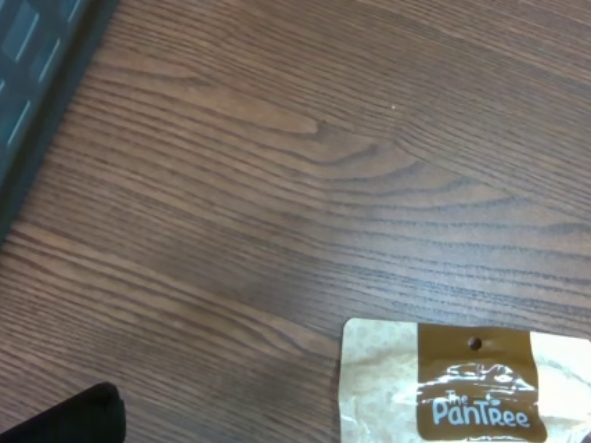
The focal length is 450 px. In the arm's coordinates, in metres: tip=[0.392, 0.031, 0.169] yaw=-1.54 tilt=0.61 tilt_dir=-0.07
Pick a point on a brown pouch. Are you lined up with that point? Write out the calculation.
Brown pouch: pixel (469, 400)
Spot straight below the gripper: (329, 349)
Offset right in the image ~ 0.077 m
Offset up in the image ~ -0.026 m
Image right, in the arm's axes = (cos(yaw), sin(yaw)) = (cos(-1.54), sin(-1.54)) = (0.031, -1.000)
Image up, in the arm's axes = (-sin(yaw), cos(yaw)) = (1.000, 0.031)
Move = offset right * image right + offset up * image up = 0.077 * (0.031, -1.000) + (-0.026) * (1.000, 0.031) = (-0.024, -0.078) m
Goal = tip + move = (0.392, 0.031) + (-0.024, -0.078) = (0.368, -0.047) m
Length of the move = sqrt((-0.024)**2 + (-0.078)**2) = 0.082 m
Lined up (within 0.02 m)? 0.082 >= 0.02, so no
